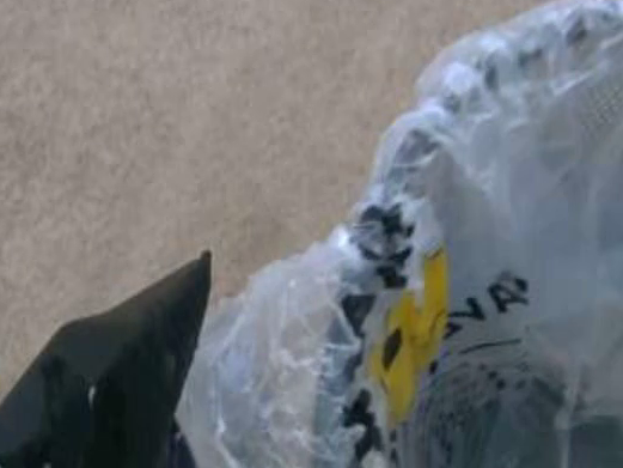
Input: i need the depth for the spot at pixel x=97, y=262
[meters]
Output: Around 0.458m.
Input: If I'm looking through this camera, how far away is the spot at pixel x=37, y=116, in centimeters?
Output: Around 50.6cm.
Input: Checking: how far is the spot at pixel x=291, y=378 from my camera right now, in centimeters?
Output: Around 15.5cm.
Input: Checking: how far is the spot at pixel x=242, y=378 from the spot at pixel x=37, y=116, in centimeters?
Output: Around 40.6cm.
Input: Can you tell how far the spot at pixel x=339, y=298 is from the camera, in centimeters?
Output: Around 15.7cm.
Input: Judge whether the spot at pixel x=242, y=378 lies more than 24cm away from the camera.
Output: No.
